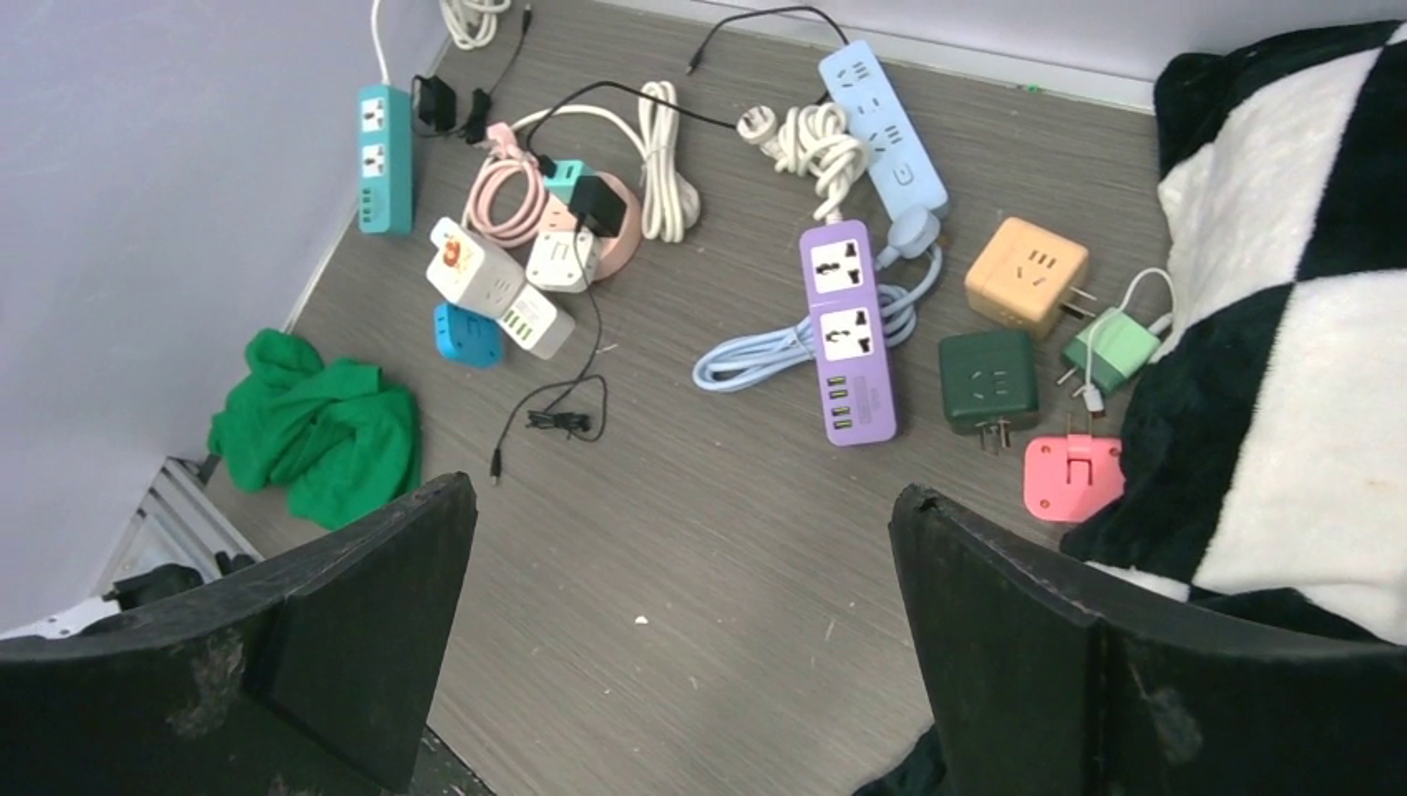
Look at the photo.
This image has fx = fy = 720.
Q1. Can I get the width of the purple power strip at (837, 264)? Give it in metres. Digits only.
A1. 0.046

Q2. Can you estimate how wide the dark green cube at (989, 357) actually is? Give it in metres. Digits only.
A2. 0.057

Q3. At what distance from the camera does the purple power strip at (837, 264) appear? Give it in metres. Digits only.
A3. 0.513

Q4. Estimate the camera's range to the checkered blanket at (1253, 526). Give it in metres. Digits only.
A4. 0.290

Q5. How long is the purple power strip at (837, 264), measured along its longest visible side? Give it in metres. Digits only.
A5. 0.158

